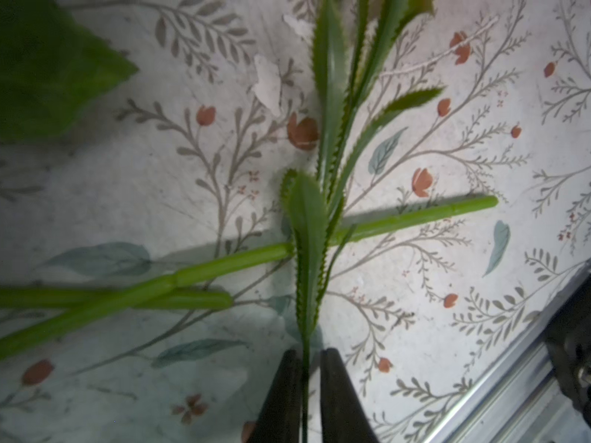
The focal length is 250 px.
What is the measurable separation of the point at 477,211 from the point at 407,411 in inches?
3.79

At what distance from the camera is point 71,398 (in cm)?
7.8

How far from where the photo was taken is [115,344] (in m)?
0.08

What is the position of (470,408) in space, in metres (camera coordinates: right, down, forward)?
(0.095, 0.095, 0.129)

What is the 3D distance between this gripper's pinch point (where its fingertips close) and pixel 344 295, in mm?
27

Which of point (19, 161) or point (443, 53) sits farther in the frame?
point (443, 53)

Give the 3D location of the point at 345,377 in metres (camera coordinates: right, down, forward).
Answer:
(0.016, 0.046, 0.077)

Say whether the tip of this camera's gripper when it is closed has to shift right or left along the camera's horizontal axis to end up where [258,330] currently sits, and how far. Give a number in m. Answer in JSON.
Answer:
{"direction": "left", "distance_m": 0.018}

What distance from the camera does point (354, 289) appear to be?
0.10m

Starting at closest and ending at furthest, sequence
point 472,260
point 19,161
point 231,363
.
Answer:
point 19,161, point 231,363, point 472,260

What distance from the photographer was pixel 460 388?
12.5 centimetres

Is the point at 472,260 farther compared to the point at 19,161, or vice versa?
the point at 472,260

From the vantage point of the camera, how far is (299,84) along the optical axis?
0.09 meters

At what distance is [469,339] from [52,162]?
17.9cm

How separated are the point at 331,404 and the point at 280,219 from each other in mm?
55

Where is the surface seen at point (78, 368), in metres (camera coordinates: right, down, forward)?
(-0.065, 0.041, 0.078)

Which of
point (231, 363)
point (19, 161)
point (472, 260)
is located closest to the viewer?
point (19, 161)

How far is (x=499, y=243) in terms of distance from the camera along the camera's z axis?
0.399 feet

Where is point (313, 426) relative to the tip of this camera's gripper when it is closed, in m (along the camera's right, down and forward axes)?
(0.003, 0.028, 0.007)

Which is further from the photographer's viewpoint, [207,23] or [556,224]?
[556,224]

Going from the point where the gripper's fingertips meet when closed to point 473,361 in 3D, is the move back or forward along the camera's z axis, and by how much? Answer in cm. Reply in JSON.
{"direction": "forward", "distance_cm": 3.1}

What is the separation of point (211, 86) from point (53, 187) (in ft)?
0.17

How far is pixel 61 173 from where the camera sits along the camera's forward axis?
0.07 metres

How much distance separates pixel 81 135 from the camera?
0.07 metres

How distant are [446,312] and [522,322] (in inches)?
2.31

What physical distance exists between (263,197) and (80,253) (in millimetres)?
55

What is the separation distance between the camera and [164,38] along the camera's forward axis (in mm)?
74
